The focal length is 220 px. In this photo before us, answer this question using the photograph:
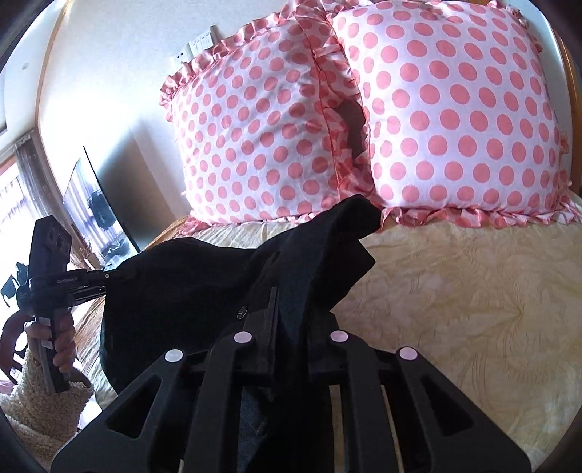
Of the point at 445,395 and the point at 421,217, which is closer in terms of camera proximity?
the point at 445,395

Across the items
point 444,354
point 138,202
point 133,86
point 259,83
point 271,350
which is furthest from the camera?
point 138,202

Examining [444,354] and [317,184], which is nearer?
[444,354]

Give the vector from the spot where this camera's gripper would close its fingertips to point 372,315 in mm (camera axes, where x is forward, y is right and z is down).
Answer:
(84, 84, 45)

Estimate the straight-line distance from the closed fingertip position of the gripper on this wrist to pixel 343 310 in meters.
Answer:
0.126

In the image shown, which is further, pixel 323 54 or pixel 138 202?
pixel 138 202

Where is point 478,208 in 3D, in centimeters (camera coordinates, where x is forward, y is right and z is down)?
(25.5, 29.2, -4.5)

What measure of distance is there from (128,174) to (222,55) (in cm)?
72.3

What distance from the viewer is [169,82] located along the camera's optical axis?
18.47 inches

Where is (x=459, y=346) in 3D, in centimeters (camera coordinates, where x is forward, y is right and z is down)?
(14.1, 15.4, 9.8)

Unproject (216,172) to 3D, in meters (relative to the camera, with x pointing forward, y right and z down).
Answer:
(0.457, -0.162, -0.142)

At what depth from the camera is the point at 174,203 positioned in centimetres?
79.7

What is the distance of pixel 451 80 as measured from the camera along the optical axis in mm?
182

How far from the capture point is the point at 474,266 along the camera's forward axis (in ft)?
0.650

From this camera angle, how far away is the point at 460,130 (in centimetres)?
20.9

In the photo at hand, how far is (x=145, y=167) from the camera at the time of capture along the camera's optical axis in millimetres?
730

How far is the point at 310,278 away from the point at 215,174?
43.0 centimetres

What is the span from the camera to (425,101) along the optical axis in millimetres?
221

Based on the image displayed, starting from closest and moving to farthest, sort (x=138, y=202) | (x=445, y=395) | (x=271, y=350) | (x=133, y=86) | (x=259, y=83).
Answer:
(x=445, y=395) → (x=271, y=350) → (x=259, y=83) → (x=133, y=86) → (x=138, y=202)

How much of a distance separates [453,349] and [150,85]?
93.2 centimetres

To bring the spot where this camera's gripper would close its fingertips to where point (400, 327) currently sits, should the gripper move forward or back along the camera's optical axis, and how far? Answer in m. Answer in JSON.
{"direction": "forward", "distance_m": 0.059}

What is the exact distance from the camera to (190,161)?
49.2cm

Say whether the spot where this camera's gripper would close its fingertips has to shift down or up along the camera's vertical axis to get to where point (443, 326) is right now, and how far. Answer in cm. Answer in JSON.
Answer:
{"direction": "down", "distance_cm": 4.9}

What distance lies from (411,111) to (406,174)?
0.097 meters

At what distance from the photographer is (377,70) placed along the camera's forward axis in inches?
9.76

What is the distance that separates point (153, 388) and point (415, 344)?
0.204m

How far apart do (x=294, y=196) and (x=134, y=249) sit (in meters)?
0.889
